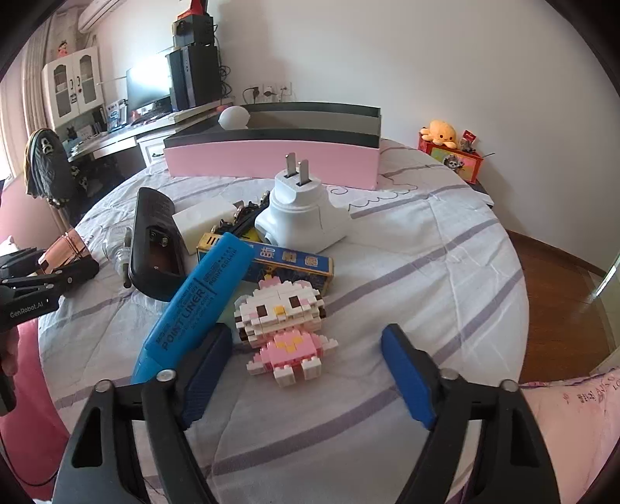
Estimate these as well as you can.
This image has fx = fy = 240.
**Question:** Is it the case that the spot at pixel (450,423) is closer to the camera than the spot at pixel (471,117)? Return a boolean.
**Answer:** true

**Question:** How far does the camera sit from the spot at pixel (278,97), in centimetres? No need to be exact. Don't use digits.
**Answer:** one hundred eleven centimetres

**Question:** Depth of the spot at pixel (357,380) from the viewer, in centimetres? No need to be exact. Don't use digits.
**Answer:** ten centimetres

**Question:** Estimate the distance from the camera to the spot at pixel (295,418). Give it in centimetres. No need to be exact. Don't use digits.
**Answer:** nine centimetres

